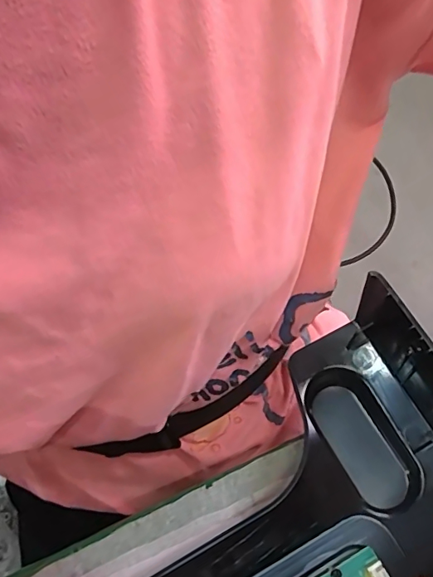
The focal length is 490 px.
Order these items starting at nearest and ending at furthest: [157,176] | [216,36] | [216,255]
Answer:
[216,36] < [157,176] < [216,255]

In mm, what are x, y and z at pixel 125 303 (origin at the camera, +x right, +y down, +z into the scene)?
(-39, 8, 221)

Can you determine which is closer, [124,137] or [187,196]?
[124,137]

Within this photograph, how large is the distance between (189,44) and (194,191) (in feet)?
0.160

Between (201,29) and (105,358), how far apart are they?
149 mm

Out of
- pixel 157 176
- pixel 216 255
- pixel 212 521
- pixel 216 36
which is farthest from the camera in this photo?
pixel 212 521

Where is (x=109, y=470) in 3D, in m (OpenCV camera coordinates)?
(-0.079, 0.138, 0.361)

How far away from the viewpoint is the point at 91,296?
0.693 ft

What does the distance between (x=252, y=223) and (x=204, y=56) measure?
64 mm

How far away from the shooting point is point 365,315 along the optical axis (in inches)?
9.46

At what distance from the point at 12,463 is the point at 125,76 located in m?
0.329

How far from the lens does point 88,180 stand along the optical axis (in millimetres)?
183

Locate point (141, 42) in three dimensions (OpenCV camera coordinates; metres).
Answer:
(-0.021, -0.072, 0.161)

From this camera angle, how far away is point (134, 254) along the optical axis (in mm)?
205

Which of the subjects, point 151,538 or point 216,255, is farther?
point 151,538

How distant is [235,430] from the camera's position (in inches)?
14.06

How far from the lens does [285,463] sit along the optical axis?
0.825 feet

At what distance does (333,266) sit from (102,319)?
14.8cm

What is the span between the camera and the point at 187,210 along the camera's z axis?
0.199m

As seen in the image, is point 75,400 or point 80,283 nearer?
point 80,283

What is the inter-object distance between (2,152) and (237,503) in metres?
0.189

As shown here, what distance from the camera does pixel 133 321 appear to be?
0.228m

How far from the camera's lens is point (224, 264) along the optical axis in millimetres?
215
